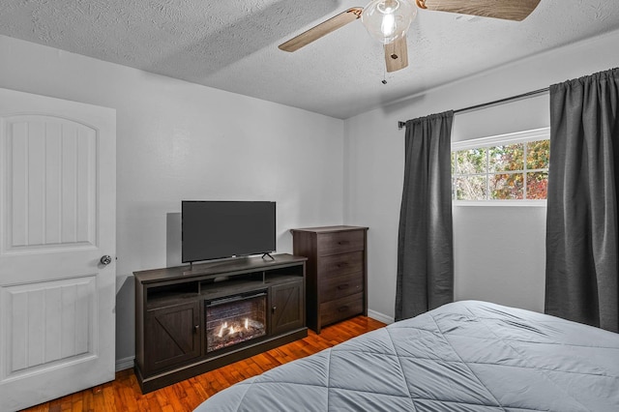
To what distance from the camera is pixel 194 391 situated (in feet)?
7.58

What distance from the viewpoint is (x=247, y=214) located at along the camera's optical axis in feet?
9.99

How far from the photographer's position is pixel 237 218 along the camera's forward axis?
2977 millimetres

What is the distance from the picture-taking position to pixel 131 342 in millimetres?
2654

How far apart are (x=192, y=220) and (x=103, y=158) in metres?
0.82

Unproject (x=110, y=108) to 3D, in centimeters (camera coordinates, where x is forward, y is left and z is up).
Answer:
(242, 156, 76)

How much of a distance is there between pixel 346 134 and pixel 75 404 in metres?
3.76

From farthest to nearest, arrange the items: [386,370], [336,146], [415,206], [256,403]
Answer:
1. [336,146]
2. [415,206]
3. [386,370]
4. [256,403]

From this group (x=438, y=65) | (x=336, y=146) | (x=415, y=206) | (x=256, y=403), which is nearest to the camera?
(x=256, y=403)

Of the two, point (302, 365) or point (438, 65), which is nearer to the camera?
point (302, 365)

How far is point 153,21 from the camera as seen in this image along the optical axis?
1.98 m

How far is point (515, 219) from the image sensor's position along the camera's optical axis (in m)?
2.62

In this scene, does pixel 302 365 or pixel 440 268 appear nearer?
pixel 302 365

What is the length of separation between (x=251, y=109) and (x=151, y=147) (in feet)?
3.72

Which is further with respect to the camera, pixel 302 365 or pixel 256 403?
pixel 302 365

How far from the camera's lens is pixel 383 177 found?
145 inches

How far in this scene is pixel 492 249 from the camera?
2.75 meters

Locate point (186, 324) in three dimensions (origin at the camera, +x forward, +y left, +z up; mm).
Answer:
(2473, 986, -948)

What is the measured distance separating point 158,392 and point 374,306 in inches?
96.2

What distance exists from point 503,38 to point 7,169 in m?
3.50

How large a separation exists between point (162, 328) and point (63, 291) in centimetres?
74

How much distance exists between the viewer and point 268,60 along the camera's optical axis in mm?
2523

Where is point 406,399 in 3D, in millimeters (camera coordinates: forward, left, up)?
(1043, -328, -654)
